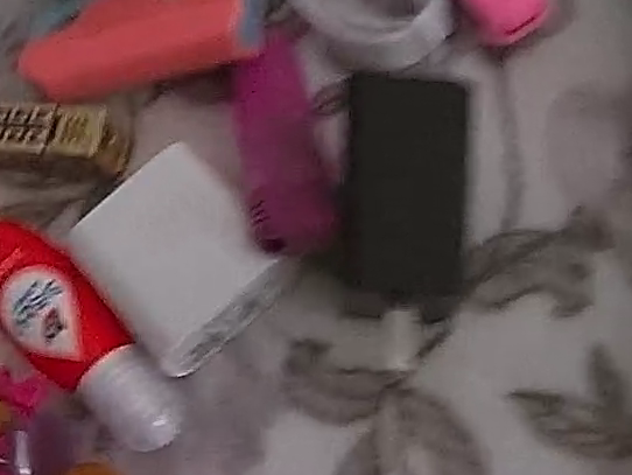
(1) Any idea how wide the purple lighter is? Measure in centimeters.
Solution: 1.9
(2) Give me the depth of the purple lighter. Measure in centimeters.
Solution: 16.8
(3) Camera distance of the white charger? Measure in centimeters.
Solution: 17.4
